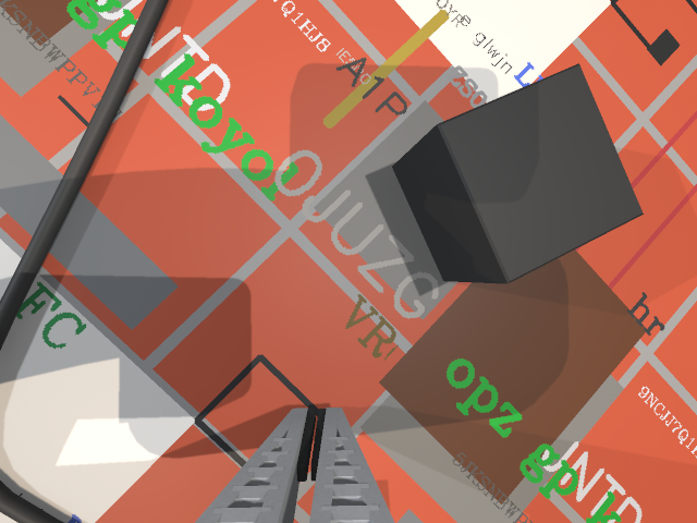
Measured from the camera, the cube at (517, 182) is 9.9 cm away.
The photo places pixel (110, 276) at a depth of 12.1 cm.
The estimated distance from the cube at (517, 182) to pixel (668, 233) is 9.1 cm.
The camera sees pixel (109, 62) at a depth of 12.3 cm.
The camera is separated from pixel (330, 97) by 13.3 cm.
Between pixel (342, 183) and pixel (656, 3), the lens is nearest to pixel (342, 183).
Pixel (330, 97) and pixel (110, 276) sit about 8.3 cm from each other.
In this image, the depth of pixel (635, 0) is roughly 15.2 cm.
